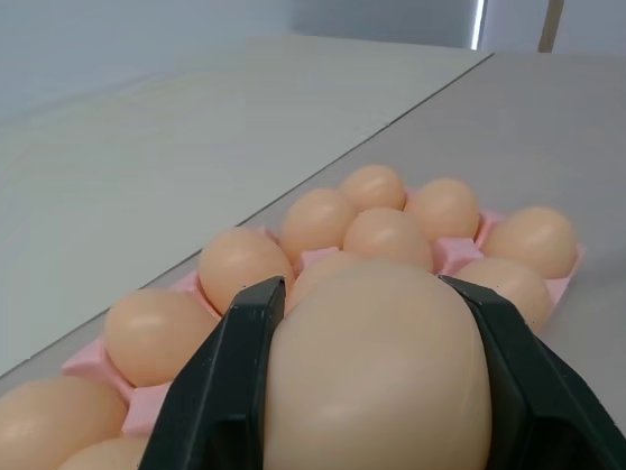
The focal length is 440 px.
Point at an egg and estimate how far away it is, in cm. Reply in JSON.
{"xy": [373, 393], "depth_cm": 6.2}
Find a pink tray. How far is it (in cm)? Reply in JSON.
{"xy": [99, 365], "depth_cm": 16.2}
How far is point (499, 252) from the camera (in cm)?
20.5
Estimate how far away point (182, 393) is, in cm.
6.5
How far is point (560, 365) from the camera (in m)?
0.066
